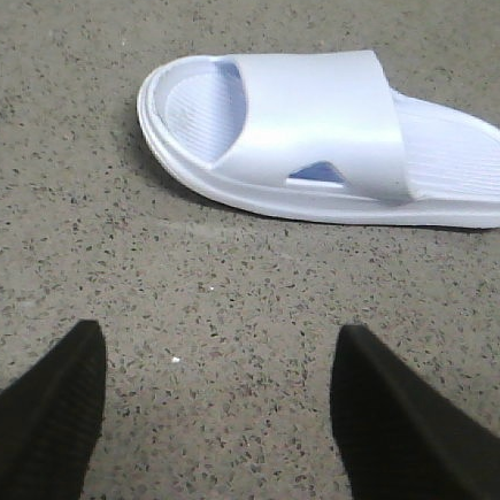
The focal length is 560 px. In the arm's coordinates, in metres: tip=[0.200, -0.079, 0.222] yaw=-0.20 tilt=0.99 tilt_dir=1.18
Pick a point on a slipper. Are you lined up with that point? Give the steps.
Slipper: pixel (274, 135)
Going straight down, the gripper lands at: (122, 464)
Offset right in the image ≈ 0.046 m
Offset up in the image ≈ 0.134 m
Image right, in the arm's axes = (cos(yaw), sin(yaw)) = (cos(-0.20), sin(-0.20)) = (0.980, -0.199)
Image up, in the arm's axes = (-sin(yaw), cos(yaw)) = (0.199, 0.980)
Move = offset right × image right + offset up × image up = 0.046 × (0.980, -0.199) + 0.134 × (0.199, 0.980) = (0.072, 0.122) m
Target = tip + move = (0.200, -0.079) + (0.072, 0.122) = (0.272, 0.043) m
Distance to move = √(0.072² + 0.122²) = 0.142 m
Lined up (within 0.02 m)? 0.142 ≥ 0.02, so no
